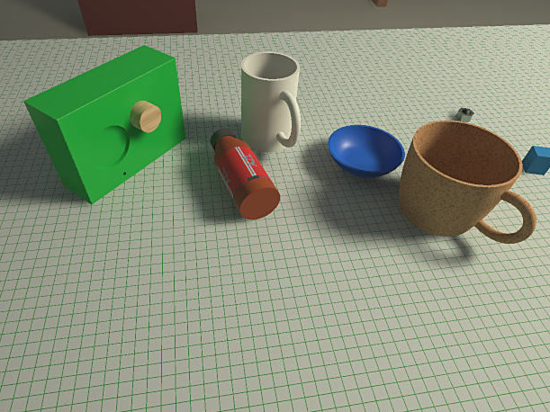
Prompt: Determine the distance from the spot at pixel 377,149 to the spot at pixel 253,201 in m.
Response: 0.193m.

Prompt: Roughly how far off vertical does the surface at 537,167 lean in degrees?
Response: 0°.

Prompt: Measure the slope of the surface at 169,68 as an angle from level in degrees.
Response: 90°.

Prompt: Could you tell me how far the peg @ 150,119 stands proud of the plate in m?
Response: 0.015m.

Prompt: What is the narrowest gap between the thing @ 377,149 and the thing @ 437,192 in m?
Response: 0.009m.

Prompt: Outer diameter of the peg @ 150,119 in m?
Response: 0.029m.

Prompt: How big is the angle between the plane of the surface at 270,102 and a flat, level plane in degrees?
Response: 90°.

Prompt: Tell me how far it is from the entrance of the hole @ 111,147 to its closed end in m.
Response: 0.005m.

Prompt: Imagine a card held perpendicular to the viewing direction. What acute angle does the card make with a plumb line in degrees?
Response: 47°.

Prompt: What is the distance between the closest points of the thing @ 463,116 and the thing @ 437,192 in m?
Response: 0.144m.

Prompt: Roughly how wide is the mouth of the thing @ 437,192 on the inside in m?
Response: 0.095m.

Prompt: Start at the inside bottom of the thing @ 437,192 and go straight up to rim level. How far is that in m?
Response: 0.072m.

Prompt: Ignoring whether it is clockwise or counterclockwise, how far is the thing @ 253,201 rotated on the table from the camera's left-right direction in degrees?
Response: 65°.

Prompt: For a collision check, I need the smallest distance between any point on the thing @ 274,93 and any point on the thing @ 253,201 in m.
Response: 0.018m.

